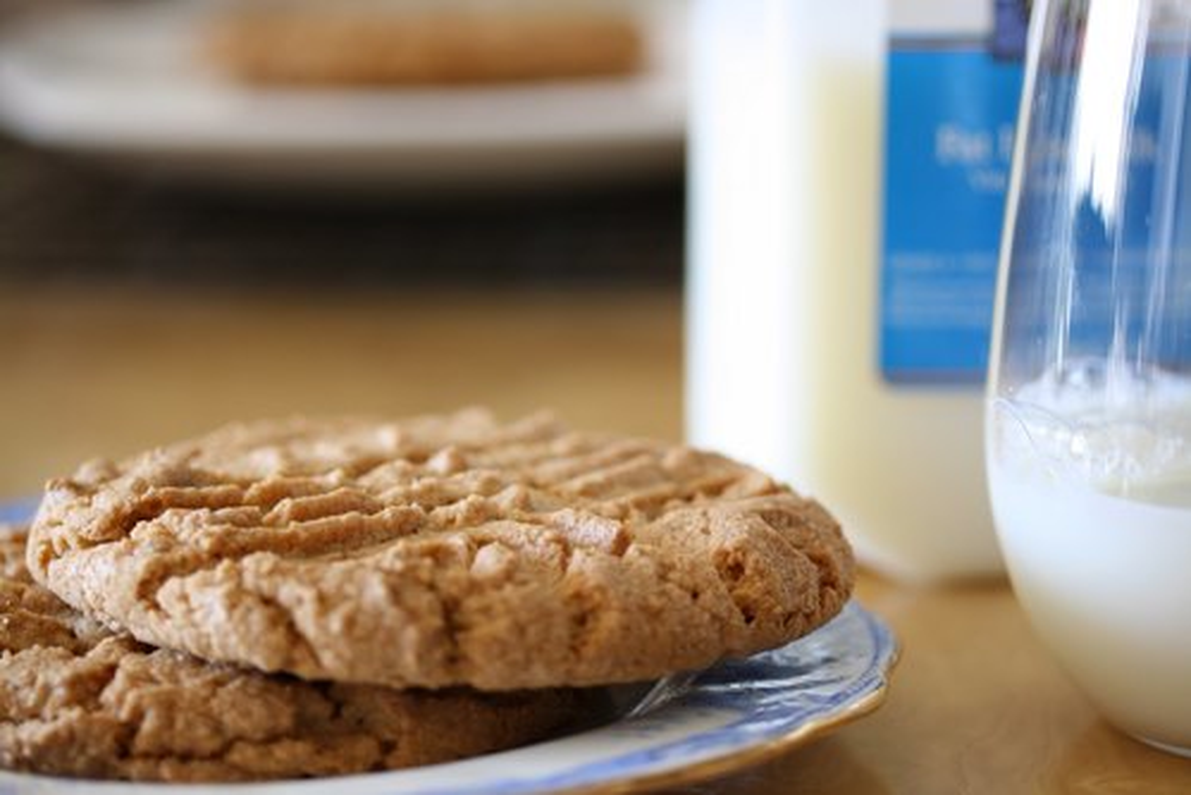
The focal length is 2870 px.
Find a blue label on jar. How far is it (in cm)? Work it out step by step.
Location: (943, 206)
Opposite edges: (932, 380), (955, 41)
Size in the image = √((955 − 932)² + (380 − 41)²) = 340 px
Actual size ≈ 4.9 cm
Depth = focal length × actual size / size in the image = 2870 × 4.9 / 340 = 41.4 cm
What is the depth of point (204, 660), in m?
0.308
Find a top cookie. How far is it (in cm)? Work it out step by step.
Location: (445, 555)
Opposite edges: (29, 540), (846, 569)
Size in the image = √((846 − 29)² + (569 − 540)²) = 818 px
Actual size ≈ 8.9 cm
Depth = focal length × actual size / size in the image = 2870 × 8.9 / 818 = 31.2 cm
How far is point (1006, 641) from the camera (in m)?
0.389
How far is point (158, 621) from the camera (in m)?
0.302
